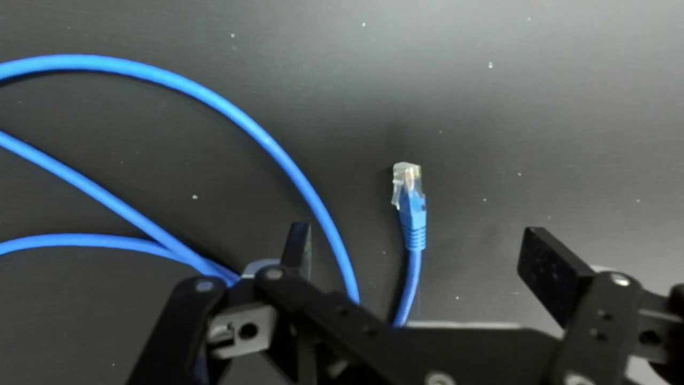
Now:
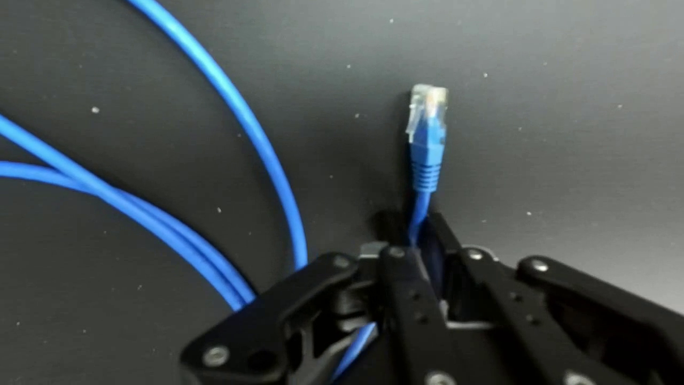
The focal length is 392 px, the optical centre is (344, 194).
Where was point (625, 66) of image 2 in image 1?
[642, 168]
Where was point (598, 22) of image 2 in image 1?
[617, 133]
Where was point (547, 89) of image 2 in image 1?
[573, 185]
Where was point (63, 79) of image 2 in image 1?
[172, 174]
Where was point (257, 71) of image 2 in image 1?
[328, 169]
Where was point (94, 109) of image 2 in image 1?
[194, 196]
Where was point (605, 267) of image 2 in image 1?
hidden
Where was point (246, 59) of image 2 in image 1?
[319, 160]
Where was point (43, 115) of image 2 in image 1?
[153, 201]
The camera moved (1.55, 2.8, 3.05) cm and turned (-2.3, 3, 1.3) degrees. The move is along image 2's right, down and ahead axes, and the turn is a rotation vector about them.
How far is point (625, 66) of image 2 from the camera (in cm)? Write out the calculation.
Same point in image 1: (642, 168)
Lens distortion: small
With the camera's turn undone = (642, 168) rotated by (2.3, -3, -1.3) degrees = (611, 147)
Parallax in y = 147 - 66 = 81 px
Pixels from centre = 147 - 194 = -47 px
Depth = (focal length * move down - pixels from centre * move ahead) / parallax = (392 * 2.8 - (-47) * 3.05) / 81 = (1097.6 - (-143.35)) / 81 = 1240.95 / 81 = 15.3 cm
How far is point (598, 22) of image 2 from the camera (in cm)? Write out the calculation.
Same point in image 1: (617, 133)
Lens distortion: small
With the camera's turn undone = (617, 133) rotated by (2.3, -3, -1.3) degrees = (588, 113)
Parallax in y = 113 - 22 = 91 px
Pixels from centre = 113 - 194 = -81 px
Depth = (focal length * move down - pixels from centre * move ahead) / parallax = (392 * 2.8 - (-81) * 3.05) / 91 = (1097.6 - (-247.05)) / 91 = 1344.65 / 91 = 14.8 cm
